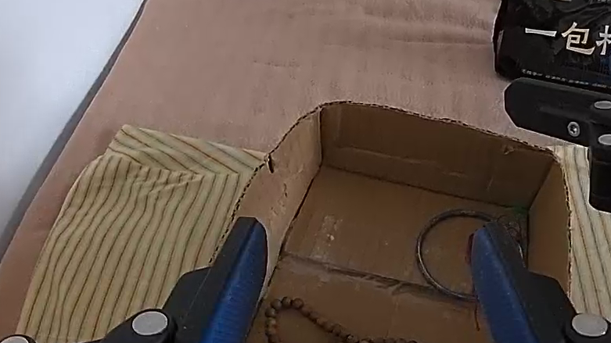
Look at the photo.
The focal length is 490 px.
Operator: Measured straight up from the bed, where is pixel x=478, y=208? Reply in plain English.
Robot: It's 1.6 cm up.
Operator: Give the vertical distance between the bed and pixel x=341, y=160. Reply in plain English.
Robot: Its height is 2.2 cm.
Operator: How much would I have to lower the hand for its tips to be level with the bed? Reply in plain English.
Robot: I'd estimate 16.9 cm.
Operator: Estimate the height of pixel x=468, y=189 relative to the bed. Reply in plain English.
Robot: It's 2.3 cm up.
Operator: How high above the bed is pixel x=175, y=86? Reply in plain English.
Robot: It's 0.0 cm up.
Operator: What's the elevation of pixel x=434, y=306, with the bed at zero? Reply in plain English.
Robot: Its height is 1.7 cm.
